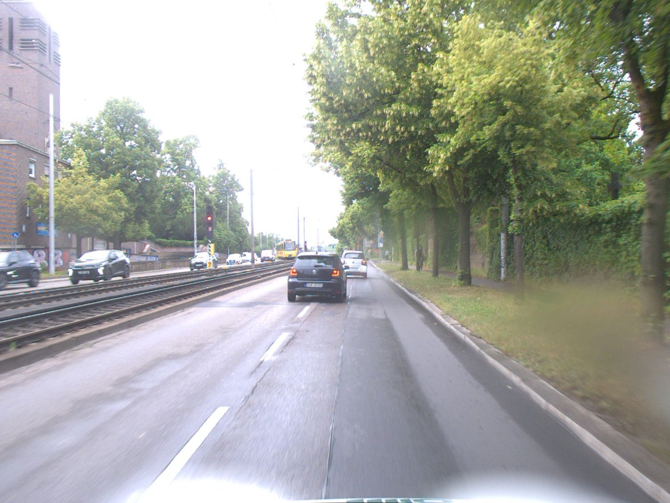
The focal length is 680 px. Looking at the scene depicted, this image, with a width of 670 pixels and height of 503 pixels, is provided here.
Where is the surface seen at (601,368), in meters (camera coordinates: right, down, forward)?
(2.98, 1.25, 7.43)

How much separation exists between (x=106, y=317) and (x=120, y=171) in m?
51.2

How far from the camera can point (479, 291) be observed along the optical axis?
67.4 ft

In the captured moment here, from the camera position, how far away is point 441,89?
693 inches

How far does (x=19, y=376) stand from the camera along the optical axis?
830cm

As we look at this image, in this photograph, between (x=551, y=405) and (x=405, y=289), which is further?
(x=405, y=289)

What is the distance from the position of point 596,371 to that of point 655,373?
0.62m

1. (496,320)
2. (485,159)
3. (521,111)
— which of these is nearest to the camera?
(496,320)

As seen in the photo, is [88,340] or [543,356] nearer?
[543,356]

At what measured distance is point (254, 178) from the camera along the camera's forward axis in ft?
171

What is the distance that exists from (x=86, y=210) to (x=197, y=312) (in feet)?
129

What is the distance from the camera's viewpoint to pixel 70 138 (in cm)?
6458

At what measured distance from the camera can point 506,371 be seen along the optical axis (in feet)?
27.7

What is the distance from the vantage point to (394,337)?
11.7m

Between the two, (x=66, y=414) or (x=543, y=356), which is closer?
(x=66, y=414)

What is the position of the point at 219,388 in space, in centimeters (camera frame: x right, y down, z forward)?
(-125, 141, 738)

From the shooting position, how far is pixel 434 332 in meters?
12.4

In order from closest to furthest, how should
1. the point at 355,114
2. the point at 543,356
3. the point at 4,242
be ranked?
the point at 543,356 < the point at 355,114 < the point at 4,242

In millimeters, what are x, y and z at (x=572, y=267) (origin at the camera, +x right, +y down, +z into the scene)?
(7774, 505, 21837)

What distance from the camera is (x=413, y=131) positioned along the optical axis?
20.2 m

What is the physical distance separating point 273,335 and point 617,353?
5.78 metres

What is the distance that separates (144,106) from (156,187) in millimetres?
7502

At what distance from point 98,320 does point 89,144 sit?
177ft
